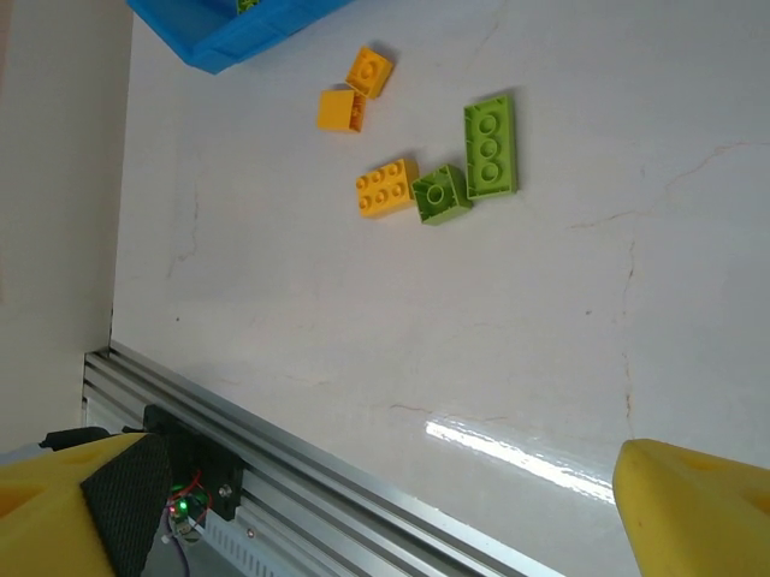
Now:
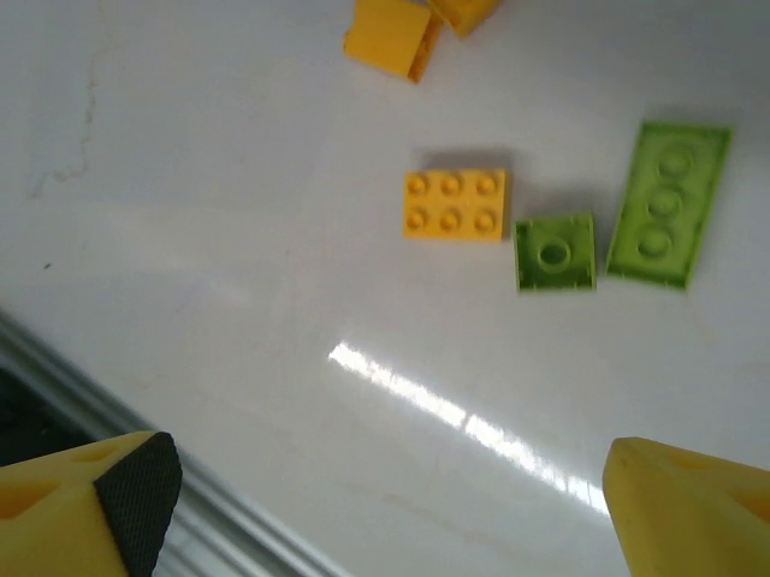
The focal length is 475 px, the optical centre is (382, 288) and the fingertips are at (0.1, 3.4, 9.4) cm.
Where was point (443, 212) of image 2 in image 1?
[376, 193]
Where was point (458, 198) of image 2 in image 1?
[383, 182]
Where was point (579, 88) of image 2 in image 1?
[437, 104]
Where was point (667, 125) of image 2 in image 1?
[476, 106]
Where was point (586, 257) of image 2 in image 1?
[450, 189]
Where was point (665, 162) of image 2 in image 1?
[482, 126]
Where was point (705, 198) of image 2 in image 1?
[509, 138]
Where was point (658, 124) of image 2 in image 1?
[472, 106]
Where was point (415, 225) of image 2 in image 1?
[364, 206]
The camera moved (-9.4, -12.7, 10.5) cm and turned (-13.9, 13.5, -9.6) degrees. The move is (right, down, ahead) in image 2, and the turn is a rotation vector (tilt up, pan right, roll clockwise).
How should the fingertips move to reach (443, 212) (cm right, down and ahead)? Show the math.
Same point in image 1: (376, 193)
Lens distortion: small
Corrected for the turn = (376, 193) rotated by (13.9, -13.5, 9.6) degrees = (285, 50)
Parallax in y = 50 - 212 = -162 px
Pixels from centre = 50 - 288 = -238 px
Depth = (focal length · move down - pixels from centre · move ahead) / parallax = (475 · (-12.7) - (-238) · 10.5) / (-162) = (-6032.5 - (-2499)) / (-162) = -3533.5 / (-162) = 21.8 cm
Right of the camera = (x - centre x) · depth / focal length = (443 - 382) · 21.8 / 475 = 2.8 cm
Down from the camera = (y - centre y) · depth / focal length = (212 - 288) · 21.8 / 475 = -3.5 cm
Offset = (right, down, depth) - fingertips = (2.8, -3.5, 21.8) - (0.1, 3.4, 9.4) = (2.7, -6.9, 12.4) cm
Between the fingers? no
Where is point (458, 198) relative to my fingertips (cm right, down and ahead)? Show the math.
Same point in image 1: (383, 182)
Lens distortion: small
Corrected for the turn = (383, 182) rotated by (13.9, -13.5, 9.6) degrees = (294, 39)
Parallax in x = 294 - 458 = -164 px
Pixels from centre = 294 - 382 = -88 px
Depth = (focal length · move right - pixels from centre · move ahead) / parallax = (475 · (-9.4) - (-88) · 10.5) / (-164) = (-4465 - (-924)) / (-164) = -3541 / (-164) = 21.6 cm
Right of the camera = (x - centre x) · depth / focal length = (458 - 382) · 21.6 / 475 = 3.5 cm
Down from the camera = (y - centre y) · depth / focal length = (198 - 288) · 21.6 / 475 = -4.1 cm
Offset = (right, down, depth) - fingertips = (3.5, -4.1, 21.6) - (0.1, 3.4, 9.4) = (3.4, -7.5, 12.2) cm
Between the fingers? no
